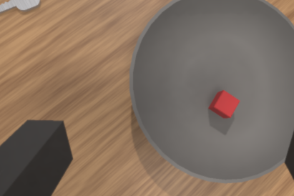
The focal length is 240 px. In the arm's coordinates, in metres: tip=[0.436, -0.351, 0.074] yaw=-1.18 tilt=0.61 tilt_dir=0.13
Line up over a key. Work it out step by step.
Key: at (20, 1)
Spot straight below the gripper: (156, 131)
Gap right in the image ≈ -0.123 m
Gap up in the image ≈ 0.112 m
Image right, in the arm's axes = (cos(yaw), sin(yaw)) = (cos(-1.18), sin(-1.18)) = (0.381, -0.925)
Image up, in the arm's axes = (-sin(yaw), cos(yaw)) = (0.925, 0.381)
Move = gap right × image right + gap up × image up = -0.123 × (0.381, -0.925) + 0.112 × (0.925, 0.381) = (0.057, 0.156) m
New position = tip + move = (0.436, -0.351) + (0.057, 0.156) = (0.493, -0.195) m
Length of the move = √(0.057² + 0.156²) = 0.166 m
Lined up before the move (within 0.02 m)? 0.166 ≥ 0.02, so no
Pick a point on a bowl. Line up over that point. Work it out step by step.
Bowl: at (211, 61)
Spot straight below the gripper: (156, 131)
Gap right in the image ≈ 0.054 m
Gap up in the image ≈ 0.071 m
Image right, in the arm's axes = (cos(yaw), sin(yaw)) = (cos(-1.18), sin(-1.18)) = (0.381, -0.925)
Image up, in the arm's axes = (-sin(yaw), cos(yaw)) = (0.925, 0.381)
Move = gap right × image right + gap up × image up = 0.054 × (0.381, -0.925) + 0.071 × (0.925, 0.381) = (0.086, -0.023) m
New position = tip + move = (0.436, -0.351) + (0.086, -0.023) = (0.522, -0.374) m
Length of the move = √(0.086² + (-0.023)²) = 0.089 m
Lined up before the move (within 0.02 m)? 0.089 ≥ 0.02, so no
